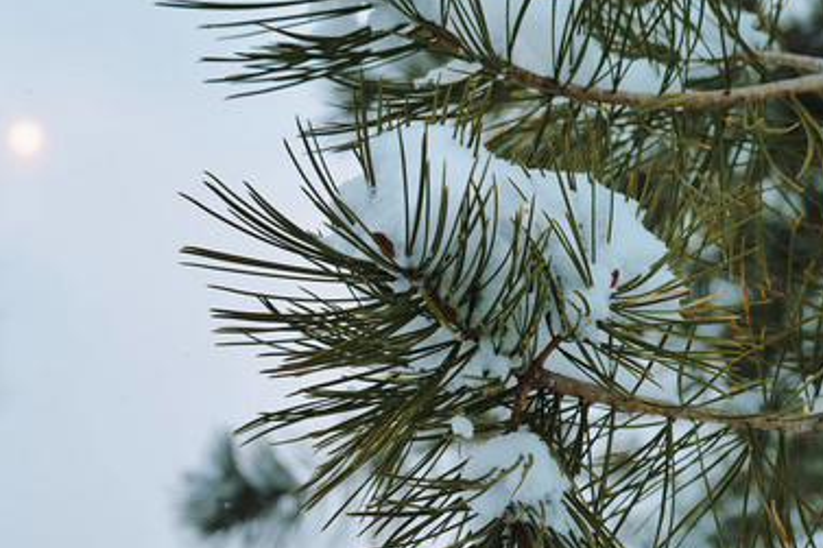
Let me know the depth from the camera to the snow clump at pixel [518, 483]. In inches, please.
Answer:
roughly 14 inches
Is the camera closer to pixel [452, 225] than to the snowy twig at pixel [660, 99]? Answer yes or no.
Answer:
yes
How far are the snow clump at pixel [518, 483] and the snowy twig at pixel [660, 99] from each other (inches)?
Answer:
roughly 6 inches
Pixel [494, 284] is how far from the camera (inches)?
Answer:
roughly 14 inches
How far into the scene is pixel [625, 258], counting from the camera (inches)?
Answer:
roughly 14 inches
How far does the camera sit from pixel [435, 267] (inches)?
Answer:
roughly 13 inches
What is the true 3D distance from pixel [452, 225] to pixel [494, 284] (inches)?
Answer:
roughly 1 inch
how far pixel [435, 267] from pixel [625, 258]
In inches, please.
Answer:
roughly 2 inches
